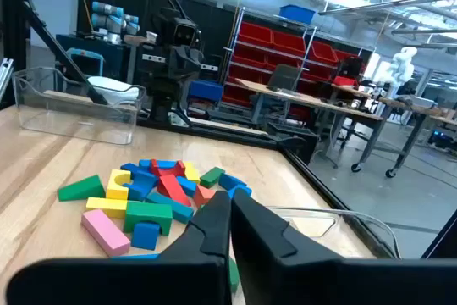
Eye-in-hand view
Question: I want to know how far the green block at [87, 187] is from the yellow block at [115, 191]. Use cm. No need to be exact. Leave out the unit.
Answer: 5

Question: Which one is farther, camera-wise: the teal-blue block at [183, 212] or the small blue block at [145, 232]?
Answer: teal-blue block

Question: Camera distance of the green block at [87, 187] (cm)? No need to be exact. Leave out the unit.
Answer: 39

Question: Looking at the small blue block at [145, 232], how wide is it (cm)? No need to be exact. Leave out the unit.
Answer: 3

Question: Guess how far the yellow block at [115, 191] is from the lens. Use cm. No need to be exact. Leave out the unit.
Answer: 38

